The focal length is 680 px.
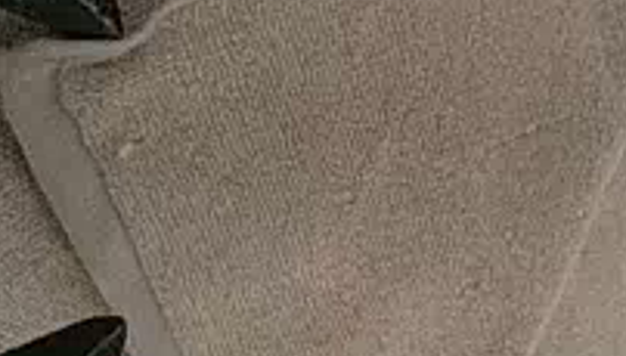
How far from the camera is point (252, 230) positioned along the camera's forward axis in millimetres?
225

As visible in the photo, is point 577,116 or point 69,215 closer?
point 69,215

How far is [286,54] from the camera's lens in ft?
0.70

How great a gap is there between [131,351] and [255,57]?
0.334 ft

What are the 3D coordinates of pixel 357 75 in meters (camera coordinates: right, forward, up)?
(0.015, 0.224, 0.034)

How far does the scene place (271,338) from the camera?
237mm

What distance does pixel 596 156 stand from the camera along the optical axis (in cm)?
26.9

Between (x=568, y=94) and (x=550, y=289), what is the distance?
8.3 cm

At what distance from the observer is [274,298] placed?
23.4cm

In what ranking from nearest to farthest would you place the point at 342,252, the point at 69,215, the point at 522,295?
the point at 69,215, the point at 342,252, the point at 522,295

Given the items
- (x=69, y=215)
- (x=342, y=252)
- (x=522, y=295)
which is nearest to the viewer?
(x=69, y=215)

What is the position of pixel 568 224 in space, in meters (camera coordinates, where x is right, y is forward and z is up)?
(0.107, 0.272, -0.019)

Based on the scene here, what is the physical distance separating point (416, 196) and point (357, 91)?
4.6 cm

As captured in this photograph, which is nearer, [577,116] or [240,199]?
[240,199]

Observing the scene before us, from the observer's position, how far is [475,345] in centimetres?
26.9

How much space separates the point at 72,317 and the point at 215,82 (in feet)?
0.28

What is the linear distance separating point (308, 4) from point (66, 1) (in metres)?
0.08

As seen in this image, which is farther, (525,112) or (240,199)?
(525,112)

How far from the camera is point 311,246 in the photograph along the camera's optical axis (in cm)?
23.4

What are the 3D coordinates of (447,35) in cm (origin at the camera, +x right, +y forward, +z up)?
(4.7, 23.2, 5.0)

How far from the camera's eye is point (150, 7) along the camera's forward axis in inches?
7.88

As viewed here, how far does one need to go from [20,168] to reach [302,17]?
0.10 meters

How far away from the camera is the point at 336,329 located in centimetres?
24.5
